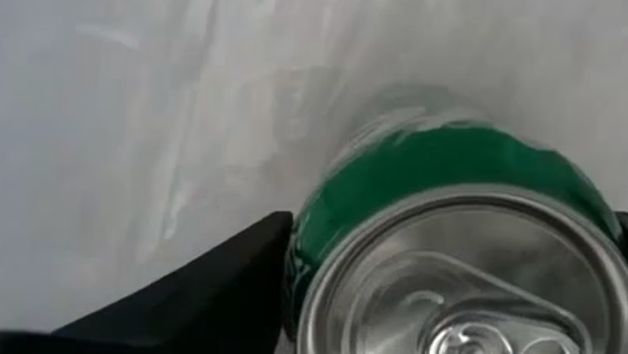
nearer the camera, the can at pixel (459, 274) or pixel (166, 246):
The can at pixel (459, 274).
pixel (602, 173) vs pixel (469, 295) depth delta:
10.5 cm.
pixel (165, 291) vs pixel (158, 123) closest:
Pixel (165, 291).
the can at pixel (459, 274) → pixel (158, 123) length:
14.9 cm.
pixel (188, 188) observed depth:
20.2 cm.
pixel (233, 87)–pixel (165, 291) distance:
12.3 cm.
